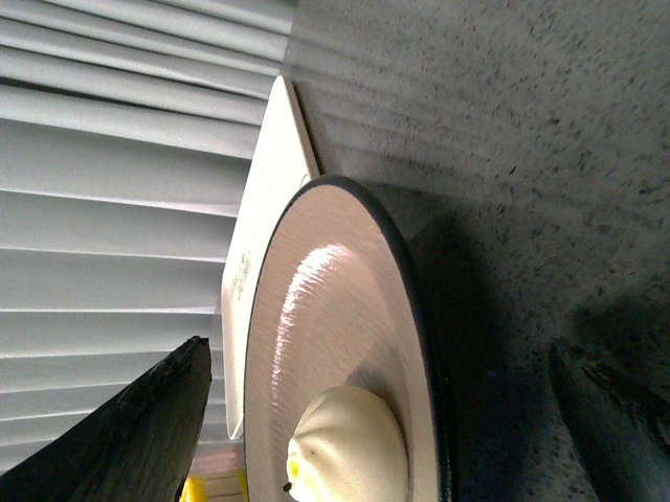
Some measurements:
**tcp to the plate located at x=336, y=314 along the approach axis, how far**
11.0 centimeters

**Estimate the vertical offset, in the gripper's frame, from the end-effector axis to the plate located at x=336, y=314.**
down by 7.5 centimeters

